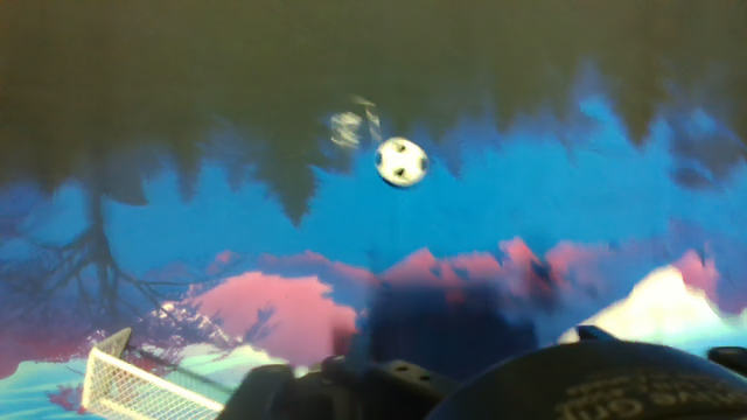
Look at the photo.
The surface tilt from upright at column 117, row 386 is 40°.
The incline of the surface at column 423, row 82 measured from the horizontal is 0°.
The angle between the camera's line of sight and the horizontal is 88°.
